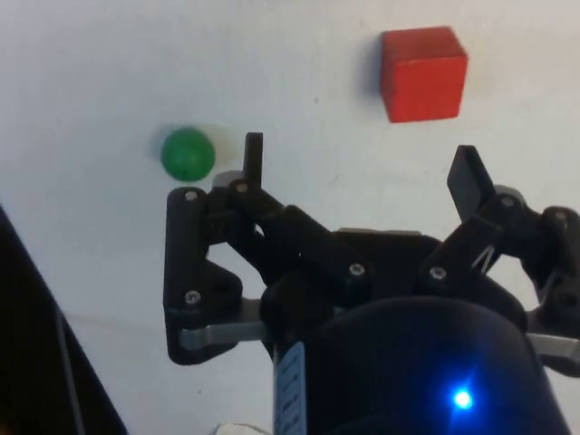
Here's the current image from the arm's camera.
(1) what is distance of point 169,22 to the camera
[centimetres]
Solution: about 39.4 centimetres
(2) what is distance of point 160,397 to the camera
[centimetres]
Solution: about 74.1 centimetres
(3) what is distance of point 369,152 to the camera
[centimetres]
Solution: about 47.4 centimetres
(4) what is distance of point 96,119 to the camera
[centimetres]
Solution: about 44.6 centimetres
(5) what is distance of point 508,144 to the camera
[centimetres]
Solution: about 47.4 centimetres
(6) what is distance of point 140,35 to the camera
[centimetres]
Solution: about 40.0 centimetres
